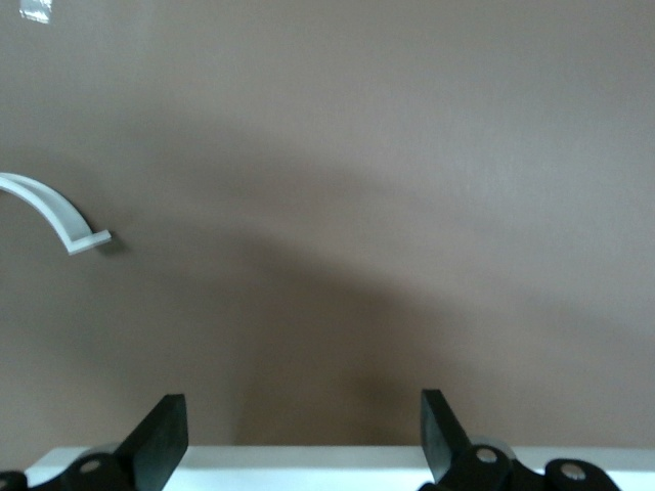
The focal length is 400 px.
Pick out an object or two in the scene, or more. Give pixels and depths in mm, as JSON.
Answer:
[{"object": "white lip", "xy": [328, 466], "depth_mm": 155}]

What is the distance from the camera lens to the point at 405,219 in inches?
12.77

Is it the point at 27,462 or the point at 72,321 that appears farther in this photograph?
the point at 27,462

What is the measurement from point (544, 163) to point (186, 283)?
31.3cm

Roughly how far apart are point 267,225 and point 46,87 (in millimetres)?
211

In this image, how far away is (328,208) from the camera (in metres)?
0.327

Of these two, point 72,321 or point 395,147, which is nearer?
point 395,147

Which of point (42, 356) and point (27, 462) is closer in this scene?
point (42, 356)

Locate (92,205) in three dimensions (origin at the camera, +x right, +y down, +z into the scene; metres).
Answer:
(-0.206, -0.039, 0.340)

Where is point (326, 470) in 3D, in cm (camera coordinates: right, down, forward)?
(-0.1, 8.6, 15.3)

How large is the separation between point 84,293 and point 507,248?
14.68 inches

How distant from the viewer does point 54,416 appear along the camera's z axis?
15.37 inches

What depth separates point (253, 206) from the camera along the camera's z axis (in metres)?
0.331

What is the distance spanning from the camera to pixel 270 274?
1.124 feet

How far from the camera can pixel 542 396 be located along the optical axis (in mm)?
349

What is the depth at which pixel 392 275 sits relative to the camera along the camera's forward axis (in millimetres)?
335

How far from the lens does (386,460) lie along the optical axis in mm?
159

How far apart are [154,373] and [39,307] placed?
0.122 metres
